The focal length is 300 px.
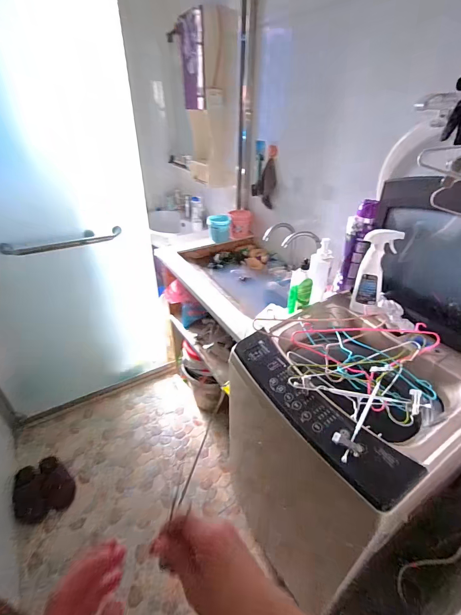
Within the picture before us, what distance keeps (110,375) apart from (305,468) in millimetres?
1396

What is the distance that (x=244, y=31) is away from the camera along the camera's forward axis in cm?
132.7

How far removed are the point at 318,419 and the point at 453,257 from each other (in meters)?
0.66

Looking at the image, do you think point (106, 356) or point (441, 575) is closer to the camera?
point (441, 575)

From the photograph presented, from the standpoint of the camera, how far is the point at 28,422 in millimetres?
1649

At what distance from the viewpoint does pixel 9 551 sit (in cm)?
125.8

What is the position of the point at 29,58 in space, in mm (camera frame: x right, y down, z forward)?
(-724, -896, 1069)

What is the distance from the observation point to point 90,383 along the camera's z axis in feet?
6.52

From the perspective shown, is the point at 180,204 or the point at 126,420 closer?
the point at 126,420

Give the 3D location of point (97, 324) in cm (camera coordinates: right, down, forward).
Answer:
(-84.2, 10.8, 187.5)

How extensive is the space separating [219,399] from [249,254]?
80.1 centimetres

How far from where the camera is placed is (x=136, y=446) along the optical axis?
1594 millimetres

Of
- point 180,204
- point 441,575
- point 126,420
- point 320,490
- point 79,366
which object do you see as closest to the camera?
point 441,575

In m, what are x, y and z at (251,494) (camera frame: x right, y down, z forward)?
(0.093, 0.829, 1.315)

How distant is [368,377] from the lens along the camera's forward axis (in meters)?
0.79

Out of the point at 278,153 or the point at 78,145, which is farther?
the point at 278,153

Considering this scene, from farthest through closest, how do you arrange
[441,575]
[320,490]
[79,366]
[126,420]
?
[79,366] → [126,420] → [320,490] → [441,575]

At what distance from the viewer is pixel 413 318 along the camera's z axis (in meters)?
0.90

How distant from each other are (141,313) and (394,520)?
1.70 m

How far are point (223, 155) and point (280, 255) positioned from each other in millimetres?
654

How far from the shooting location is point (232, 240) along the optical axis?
64.11 inches

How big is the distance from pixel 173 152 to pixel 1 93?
4.336ft

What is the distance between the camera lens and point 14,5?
0.98 meters
